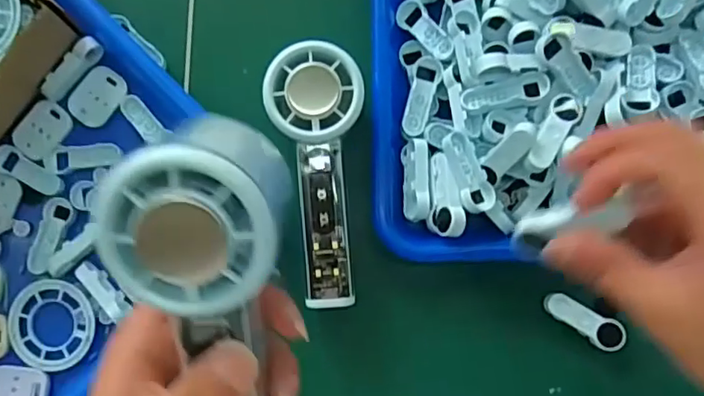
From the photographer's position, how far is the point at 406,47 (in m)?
0.373

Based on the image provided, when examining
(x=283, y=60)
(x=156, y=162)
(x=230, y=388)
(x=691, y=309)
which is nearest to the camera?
(x=156, y=162)

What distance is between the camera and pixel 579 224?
9.49 inches

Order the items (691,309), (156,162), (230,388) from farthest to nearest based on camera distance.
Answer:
1. (691,309)
2. (230,388)
3. (156,162)

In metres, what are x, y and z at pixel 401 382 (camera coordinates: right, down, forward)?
(0.034, 0.130, 0.397)

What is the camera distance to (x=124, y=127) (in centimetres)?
37.3

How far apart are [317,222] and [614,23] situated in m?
0.212

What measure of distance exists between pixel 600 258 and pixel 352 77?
16.4 cm

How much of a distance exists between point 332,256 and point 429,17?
0.548ft

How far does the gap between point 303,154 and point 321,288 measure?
8.1 centimetres

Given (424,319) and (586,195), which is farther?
(424,319)

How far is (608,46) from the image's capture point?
0.343m

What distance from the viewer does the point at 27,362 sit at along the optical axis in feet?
1.154

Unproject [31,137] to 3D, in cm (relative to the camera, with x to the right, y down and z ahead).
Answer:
(-21.6, -4.1, 37.2)

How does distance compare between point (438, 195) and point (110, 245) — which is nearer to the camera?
point (110, 245)

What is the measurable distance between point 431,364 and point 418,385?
0.018 meters

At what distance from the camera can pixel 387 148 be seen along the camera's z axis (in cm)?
35.4

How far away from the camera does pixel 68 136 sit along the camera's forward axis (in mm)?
373

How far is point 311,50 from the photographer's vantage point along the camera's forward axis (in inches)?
12.75

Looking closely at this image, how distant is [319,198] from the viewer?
1.102 ft

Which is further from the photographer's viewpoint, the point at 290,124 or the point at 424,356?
the point at 424,356

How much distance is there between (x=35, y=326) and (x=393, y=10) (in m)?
0.313

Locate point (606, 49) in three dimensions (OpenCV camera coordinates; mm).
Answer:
(150, -88, 343)
